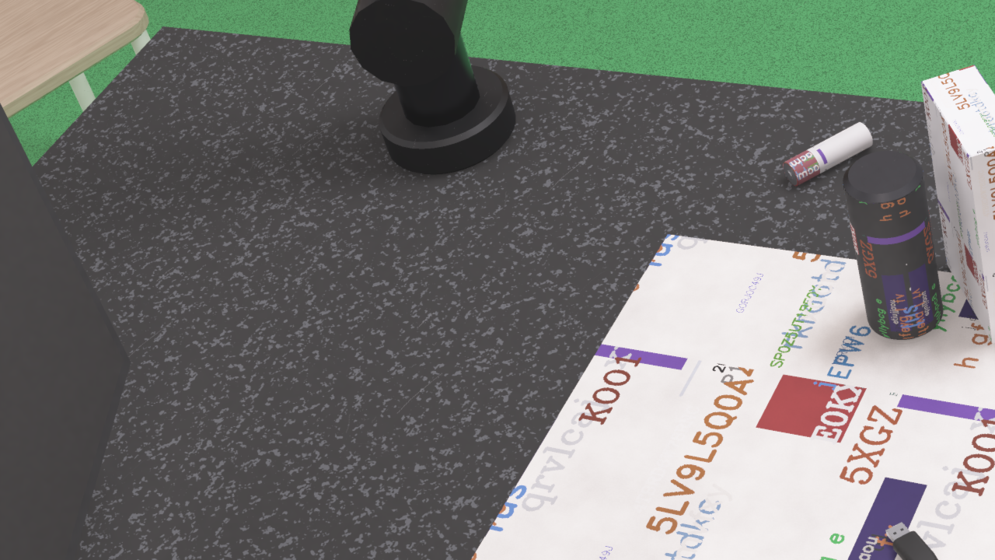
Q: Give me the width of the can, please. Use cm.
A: 5
